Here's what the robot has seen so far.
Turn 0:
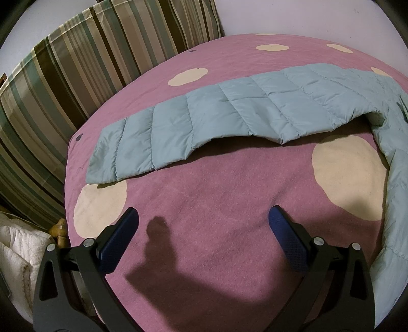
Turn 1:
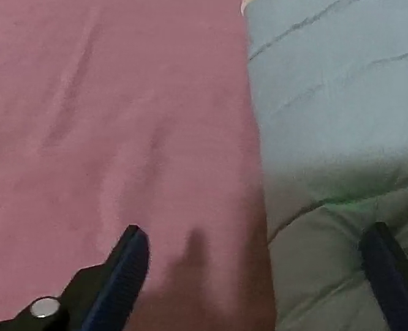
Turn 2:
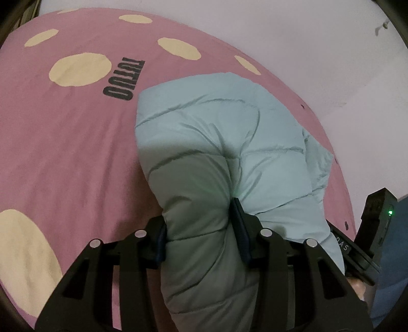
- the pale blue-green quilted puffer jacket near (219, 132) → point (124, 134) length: 10.3 cm
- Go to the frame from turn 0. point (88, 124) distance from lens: 41.3 cm
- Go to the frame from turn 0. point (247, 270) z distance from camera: 8.0 cm
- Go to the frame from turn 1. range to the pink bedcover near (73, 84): 23.7 cm
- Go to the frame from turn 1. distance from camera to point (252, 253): 18.3 cm
